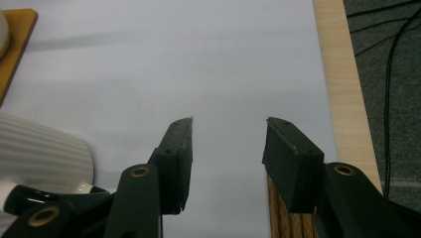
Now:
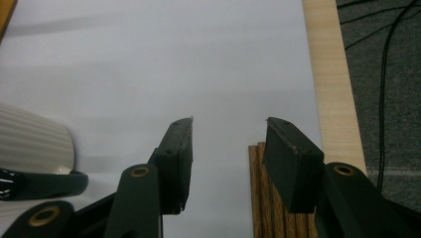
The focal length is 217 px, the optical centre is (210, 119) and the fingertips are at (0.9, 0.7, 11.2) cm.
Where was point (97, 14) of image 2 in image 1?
[114, 30]
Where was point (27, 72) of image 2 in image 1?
[46, 87]
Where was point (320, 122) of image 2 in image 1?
[334, 129]
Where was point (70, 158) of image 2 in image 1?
[90, 173]
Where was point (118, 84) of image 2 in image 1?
[135, 99]
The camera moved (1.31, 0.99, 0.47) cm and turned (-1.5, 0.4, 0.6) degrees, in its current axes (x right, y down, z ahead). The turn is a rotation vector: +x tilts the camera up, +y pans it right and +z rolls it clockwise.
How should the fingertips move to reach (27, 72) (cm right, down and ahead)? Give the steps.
Match in image 1: (46, 87)
Lens distortion: small
With the camera's turn undone = (46, 87) rotated by (1.5, -0.4, -0.6) degrees = (43, 83)
Disparity in x = 43 − 27 = 16 px
Pixels from centre = 43 − 210 = -167 px
Depth = (focal length × move right − pixels from centre × move ahead) / disparity = (217 × 1.31 − (-167) × 0.47) / 16 = (284.27 − (-78.49)) / 16 = 362.76 / 16 = 22.7 cm
Right of the camera ≈ -19.4 cm
Down from the camera ≈ -4.9 cm
Offset = (right, down, depth) − fingertips = (-19.4, -4.9, 22.7) − (0.9, 0.7, 11.2) = (-20.3, -5.6, 11.5) cm
Between the fingers? no
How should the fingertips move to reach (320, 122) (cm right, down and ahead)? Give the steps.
Match in image 1: (334, 129)
Lens distortion: small
With the camera's turn undone = (334, 129) rotated by (1.5, -0.4, -0.6) degrees = (332, 122)
Disparity in x = 332 − 320 = 12 px
Pixels from centre = 332 − 210 = 122 px
Depth = (focal length × move right − pixels from centre × move ahead) / disparity = (217 × 1.31 − 122 × 0.47) / 12 = (284.27 − 57.34) / 12 = 226.93 / 12 = 18.9 cm
Right of the camera = (x − centre x) × depth / focal length = (320 − 210) × 18.9 / 217 = 9.6 cm
Down from the camera = (y − centre y) × depth / focal length = (122 − 119) × 18.9 / 217 = 0.3 cm
Offset = (right, down, depth) − fingertips = (9.6, 0.3, 18.9) − (0.9, 0.7, 11.2) = (8.7, -0.4, 7.7) cm
Between the fingers? no
